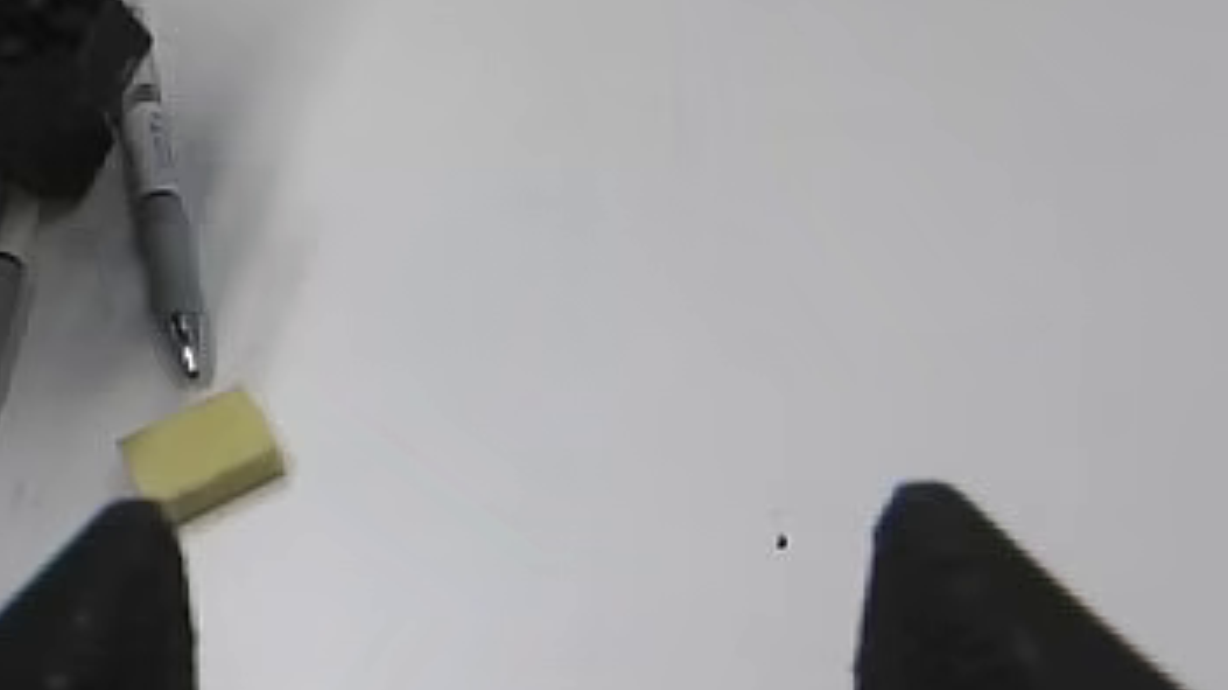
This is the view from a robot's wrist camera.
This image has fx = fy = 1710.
1. Would tapping the eraser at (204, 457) from the right move it closer to the middle of the image? Return JSON.
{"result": "no"}
2. To fix the centring error on the eraser, should the camera be rotated right or left? Return JSON.
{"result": "left"}
